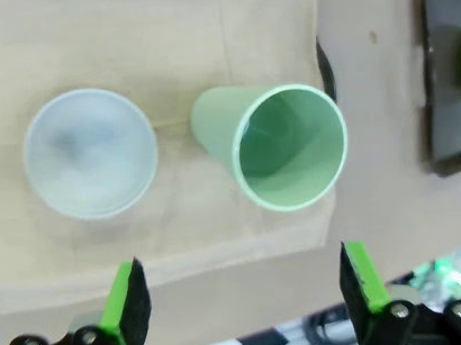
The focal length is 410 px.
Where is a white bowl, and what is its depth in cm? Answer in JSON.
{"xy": [90, 142], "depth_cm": 36.5}
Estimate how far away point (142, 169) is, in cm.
37.2
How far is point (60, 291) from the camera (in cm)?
39.4
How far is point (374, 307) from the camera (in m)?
0.095
